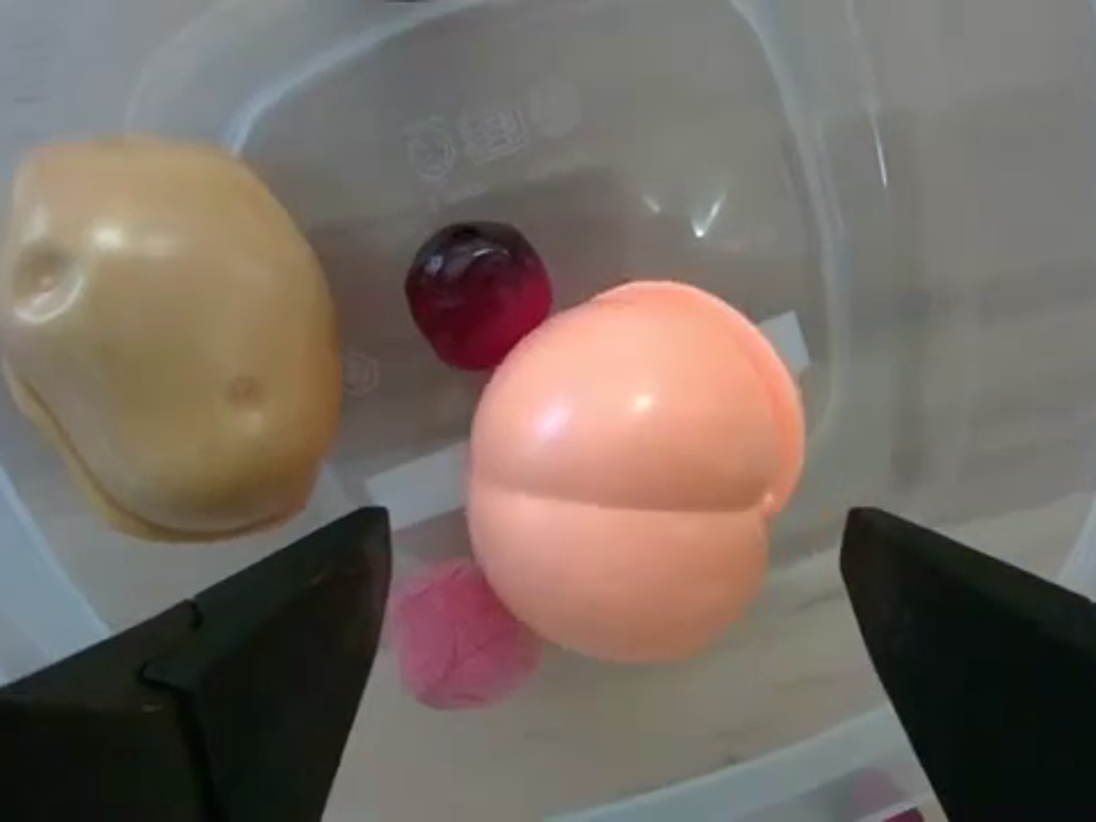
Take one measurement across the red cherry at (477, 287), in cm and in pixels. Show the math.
True size ~ 2.2 cm
Edges: (427, 338), (525, 240)
Size in the image = sqrt((525 - 427)**2 + (338 - 240)**2) = 139 px
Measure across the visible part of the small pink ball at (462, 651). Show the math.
True size ~ 2.7 cm
Edges: (404, 582), (501, 698)
Size in the image = sqrt((501 - 404)**2 + (698 - 582)**2) = 151 px
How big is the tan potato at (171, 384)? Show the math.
True size ~ 5.5 cm
Edges: (144, 137), (188, 539)
Size in the image = sqrt((188 - 144)**2 + (539 - 137)**2) = 404 px
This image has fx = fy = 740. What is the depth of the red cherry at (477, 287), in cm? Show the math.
Distance from the camera = focal length * true size / size in the image = 740 * 2.2 / 139 = 11.7 cm
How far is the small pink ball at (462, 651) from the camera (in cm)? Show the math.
Distance from the camera = focal length * true size / size in the image = 740 * 2.7 / 151 = 13.2 cm
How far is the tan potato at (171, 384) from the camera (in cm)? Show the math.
Distance from the camera = focal length * true size / size in the image = 740 * 5.5 / 404 = 10.1 cm
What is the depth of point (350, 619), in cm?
8.9
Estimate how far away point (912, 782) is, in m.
0.182
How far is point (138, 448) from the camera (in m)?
0.096
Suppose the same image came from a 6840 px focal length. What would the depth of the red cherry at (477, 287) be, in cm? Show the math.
Distance from the camera = focal length * true size / size in the image = 6840 * 2.2 / 139 = 108.3 cm
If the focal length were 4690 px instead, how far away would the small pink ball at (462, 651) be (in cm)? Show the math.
Distance from the camera = focal length * true size / size in the image = 4690 * 2.7 / 151 = 83.9 cm
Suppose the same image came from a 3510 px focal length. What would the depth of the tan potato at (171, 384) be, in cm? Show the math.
Distance from the camera = focal length * true size / size in the image = 3510 * 5.5 / 404 = 47.8 cm
